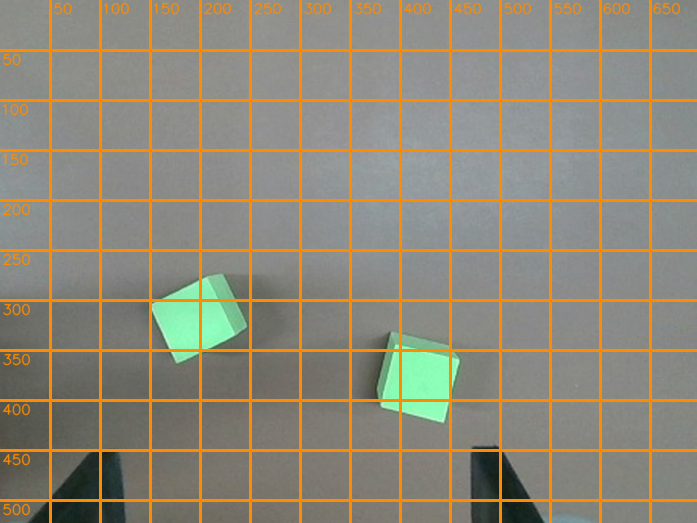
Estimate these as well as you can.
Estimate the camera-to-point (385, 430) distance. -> Roughly 24 inches
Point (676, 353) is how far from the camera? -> Roughly 23 inches
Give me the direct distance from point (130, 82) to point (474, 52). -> Roughly 13 inches
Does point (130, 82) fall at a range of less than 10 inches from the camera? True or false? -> False
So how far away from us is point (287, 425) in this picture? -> Roughly 24 inches
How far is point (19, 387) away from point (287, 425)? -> Roughly 11 inches
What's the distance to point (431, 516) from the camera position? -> Roughly 24 inches
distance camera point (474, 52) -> Roughly 22 inches
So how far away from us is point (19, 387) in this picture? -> Roughly 23 inches
